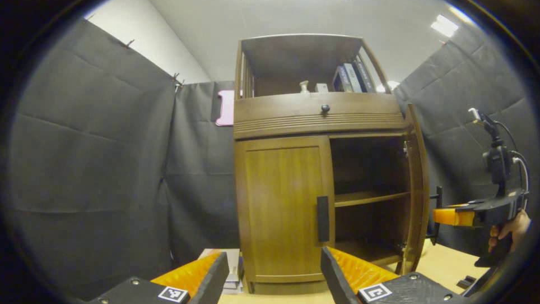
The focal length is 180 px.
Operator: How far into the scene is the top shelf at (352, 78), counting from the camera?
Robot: 72.6 centimetres
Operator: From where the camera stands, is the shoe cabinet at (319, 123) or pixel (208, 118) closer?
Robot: the shoe cabinet at (319, 123)
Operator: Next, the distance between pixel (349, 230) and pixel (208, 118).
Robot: 124.5 centimetres
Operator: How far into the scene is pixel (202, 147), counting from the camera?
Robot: 117.4 centimetres
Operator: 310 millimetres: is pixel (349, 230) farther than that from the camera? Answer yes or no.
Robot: yes
